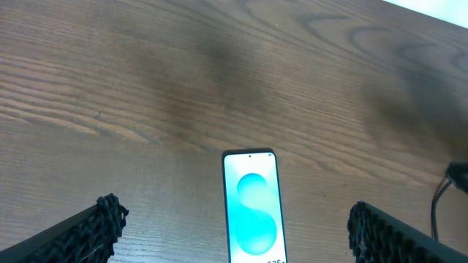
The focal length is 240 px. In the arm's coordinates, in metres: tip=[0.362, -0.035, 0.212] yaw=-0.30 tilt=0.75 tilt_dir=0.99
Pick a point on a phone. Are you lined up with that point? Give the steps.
Phone: pixel (252, 196)
Where the gripper would land, going straight down: (191, 200)
Error right in the picture ~ 0.078 m
Error up in the picture ~ 0.005 m
Picture right, in the arm's axes = (cos(yaw), sin(yaw)) = (cos(-0.30), sin(-0.30)) = (0.955, -0.296)
Picture up, in the arm's axes = (-sin(yaw), cos(yaw)) = (0.296, 0.955)
Move = error right * picture right + error up * picture up = 0.078 * (0.955, -0.296) + 0.005 * (0.296, 0.955) = (0.076, -0.018) m
New position = tip + move = (0.362, -0.035) + (0.076, -0.018) = (0.438, -0.053) m
Length of the move = sqrt(0.076**2 + (-0.018)**2) = 0.078 m
Lined up (within 0.02 m)? 0.078 >= 0.02, so no
